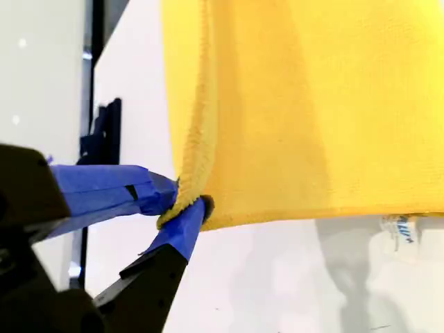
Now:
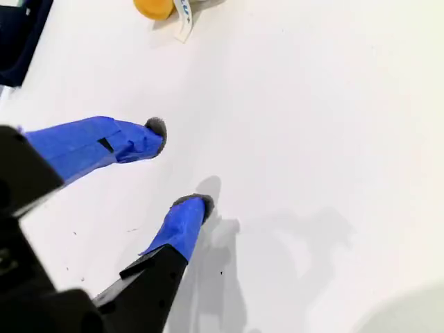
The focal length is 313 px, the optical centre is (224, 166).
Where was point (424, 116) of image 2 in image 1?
out of view
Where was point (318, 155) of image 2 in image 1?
out of view
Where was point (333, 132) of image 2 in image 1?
out of view
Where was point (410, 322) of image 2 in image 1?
out of view
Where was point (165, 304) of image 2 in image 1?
on the gripper
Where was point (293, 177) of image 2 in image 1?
out of view
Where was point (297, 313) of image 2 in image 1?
out of view
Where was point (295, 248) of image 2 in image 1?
out of view
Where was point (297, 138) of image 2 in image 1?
out of view
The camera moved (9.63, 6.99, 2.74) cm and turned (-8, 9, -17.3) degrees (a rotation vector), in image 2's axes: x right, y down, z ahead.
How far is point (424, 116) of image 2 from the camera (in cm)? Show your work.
Same point in image 1: out of view, so can't triangulate
Estimated depth ~ 11.3 cm
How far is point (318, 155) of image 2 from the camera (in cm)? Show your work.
Same point in image 1: out of view, so can't triangulate
Estimated depth ~ 13.7 cm
